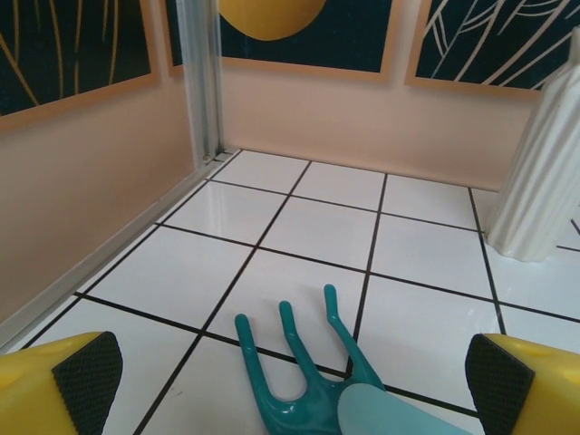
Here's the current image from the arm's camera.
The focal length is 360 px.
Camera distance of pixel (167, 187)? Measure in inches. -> ~18.8 in
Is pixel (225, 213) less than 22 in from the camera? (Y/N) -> Y
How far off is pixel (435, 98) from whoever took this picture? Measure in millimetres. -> ~434 mm
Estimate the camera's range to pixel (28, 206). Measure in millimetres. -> ~289 mm
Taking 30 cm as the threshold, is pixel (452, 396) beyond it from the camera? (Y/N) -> N
